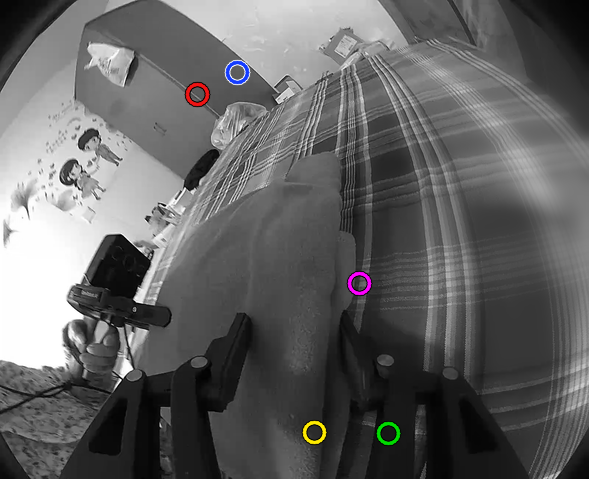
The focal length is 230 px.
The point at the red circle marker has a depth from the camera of 85.4 cm.
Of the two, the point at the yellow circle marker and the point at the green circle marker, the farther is the point at the yellow circle marker.
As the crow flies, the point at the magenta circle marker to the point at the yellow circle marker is 8.6 cm.
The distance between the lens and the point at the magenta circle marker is 12.9 cm.
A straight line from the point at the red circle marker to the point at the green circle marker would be 130.5 cm long.
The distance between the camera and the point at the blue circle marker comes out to 101.6 cm.
